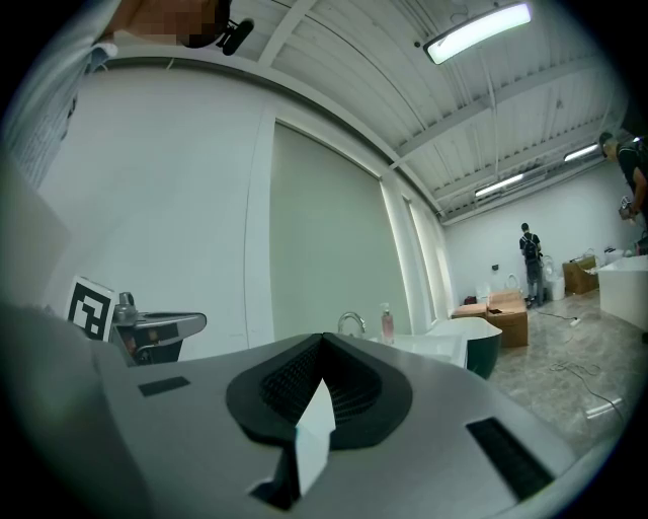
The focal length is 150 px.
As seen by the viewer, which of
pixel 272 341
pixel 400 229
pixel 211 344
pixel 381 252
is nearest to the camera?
pixel 211 344

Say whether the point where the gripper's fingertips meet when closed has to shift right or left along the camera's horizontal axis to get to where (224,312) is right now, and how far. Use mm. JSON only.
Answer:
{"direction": "left", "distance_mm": 315}

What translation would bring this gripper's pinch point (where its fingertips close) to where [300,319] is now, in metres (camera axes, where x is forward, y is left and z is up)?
(0.664, 0.123, -0.271)

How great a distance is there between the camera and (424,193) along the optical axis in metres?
2.617

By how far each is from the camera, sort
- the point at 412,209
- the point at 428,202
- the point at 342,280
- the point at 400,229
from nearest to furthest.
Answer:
the point at 342,280 < the point at 400,229 < the point at 412,209 < the point at 428,202

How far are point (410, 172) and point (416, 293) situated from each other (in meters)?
1.886

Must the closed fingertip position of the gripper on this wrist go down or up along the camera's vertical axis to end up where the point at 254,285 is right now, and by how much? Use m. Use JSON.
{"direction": "down", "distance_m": 0.041}

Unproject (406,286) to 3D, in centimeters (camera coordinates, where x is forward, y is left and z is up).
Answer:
(162.3, -93.9, -32.1)

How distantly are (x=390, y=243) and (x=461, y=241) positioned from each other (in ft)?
11.203

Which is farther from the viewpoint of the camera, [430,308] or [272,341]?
[430,308]

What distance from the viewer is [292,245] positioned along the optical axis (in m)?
0.870

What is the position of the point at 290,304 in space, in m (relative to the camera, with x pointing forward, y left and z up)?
(0.760, 0.179, -0.238)

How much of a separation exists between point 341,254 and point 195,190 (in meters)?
0.928

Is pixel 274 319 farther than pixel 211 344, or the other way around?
pixel 274 319

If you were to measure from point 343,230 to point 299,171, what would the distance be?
22.74 inches

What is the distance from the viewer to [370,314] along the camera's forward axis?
44.39 inches

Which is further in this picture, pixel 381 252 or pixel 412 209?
pixel 412 209

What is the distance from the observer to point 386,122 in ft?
4.703

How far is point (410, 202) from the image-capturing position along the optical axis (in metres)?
2.564

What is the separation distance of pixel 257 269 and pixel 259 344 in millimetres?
263

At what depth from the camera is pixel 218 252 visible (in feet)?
1.504

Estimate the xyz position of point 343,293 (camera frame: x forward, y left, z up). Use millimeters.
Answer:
(1017, -129, -237)

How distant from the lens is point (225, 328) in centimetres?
41.2

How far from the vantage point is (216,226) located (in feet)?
1.551

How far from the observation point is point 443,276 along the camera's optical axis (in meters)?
2.449

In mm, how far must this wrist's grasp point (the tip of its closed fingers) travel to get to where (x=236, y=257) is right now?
492

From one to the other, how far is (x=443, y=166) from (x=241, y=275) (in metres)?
3.431
